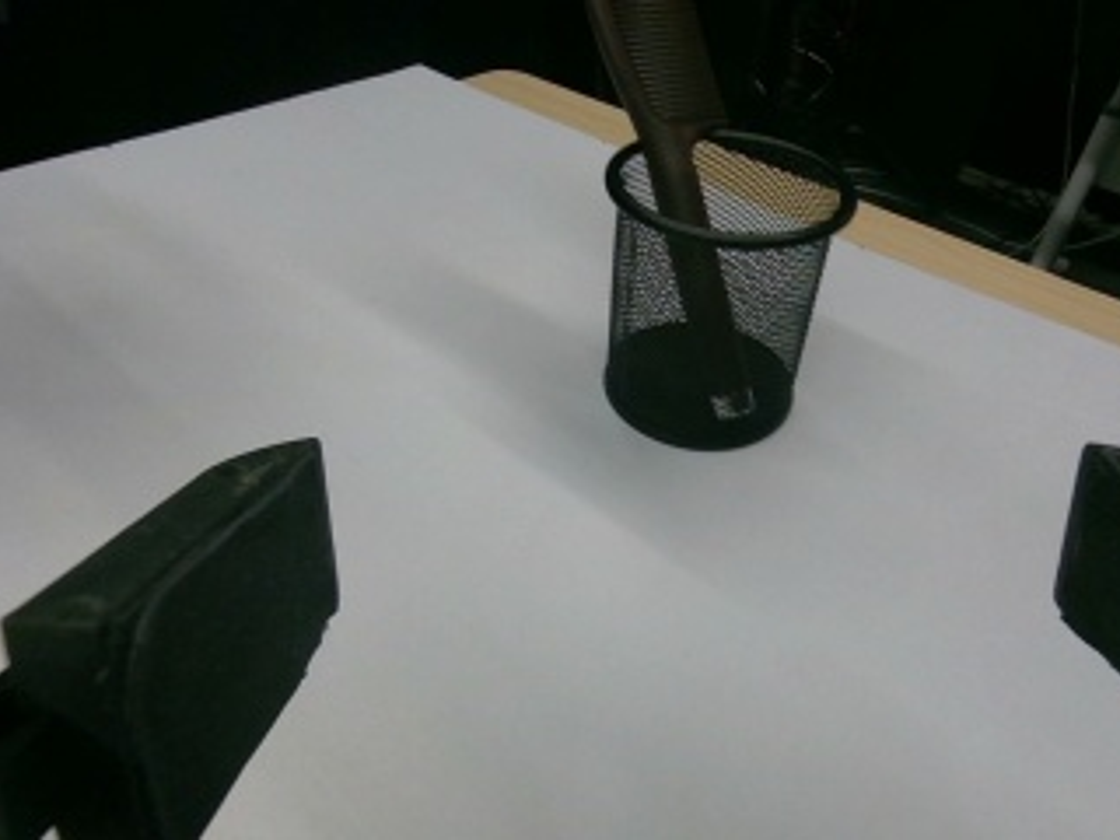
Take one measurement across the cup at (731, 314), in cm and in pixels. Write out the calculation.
Physical size: about 12.7 cm
Endpoints: (731, 131), (731, 446)
Size in pixels = 446 - 131 = 315 px
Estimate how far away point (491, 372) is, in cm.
33.8
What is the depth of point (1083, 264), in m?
1.746
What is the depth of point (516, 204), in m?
0.454
